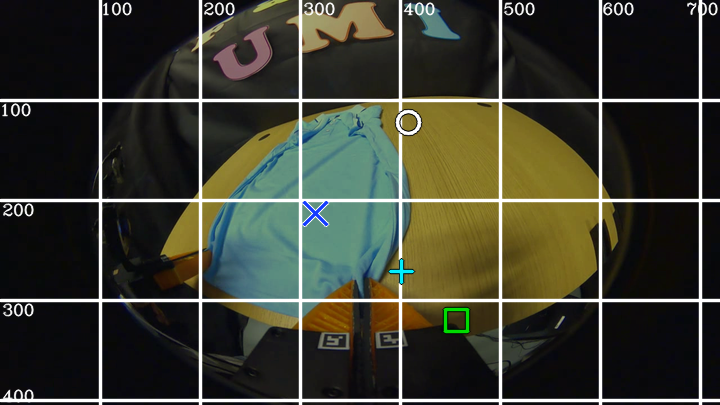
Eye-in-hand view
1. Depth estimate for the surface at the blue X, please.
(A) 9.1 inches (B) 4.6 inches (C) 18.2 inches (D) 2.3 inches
(A)
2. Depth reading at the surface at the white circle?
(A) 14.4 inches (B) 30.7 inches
(A)
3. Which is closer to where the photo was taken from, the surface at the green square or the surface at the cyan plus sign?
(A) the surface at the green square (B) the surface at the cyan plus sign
(A)
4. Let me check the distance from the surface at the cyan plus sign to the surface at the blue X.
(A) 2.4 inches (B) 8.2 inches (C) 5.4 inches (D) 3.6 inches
(C)
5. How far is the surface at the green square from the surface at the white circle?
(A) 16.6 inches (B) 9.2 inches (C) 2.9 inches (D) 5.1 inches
(A)
